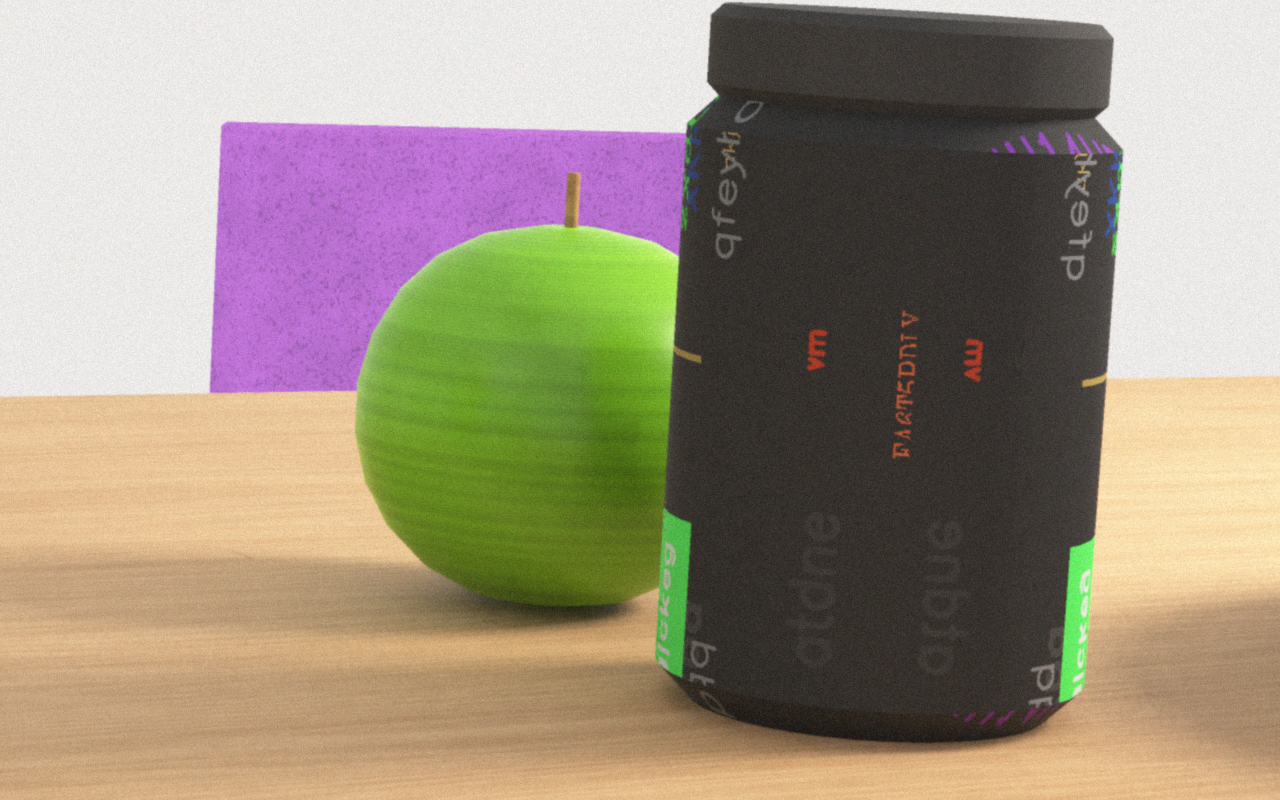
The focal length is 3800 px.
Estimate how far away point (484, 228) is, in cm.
358.8
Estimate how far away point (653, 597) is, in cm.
72.5
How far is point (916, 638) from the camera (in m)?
0.599
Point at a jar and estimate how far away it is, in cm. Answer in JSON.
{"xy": [889, 372], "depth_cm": 59.3}
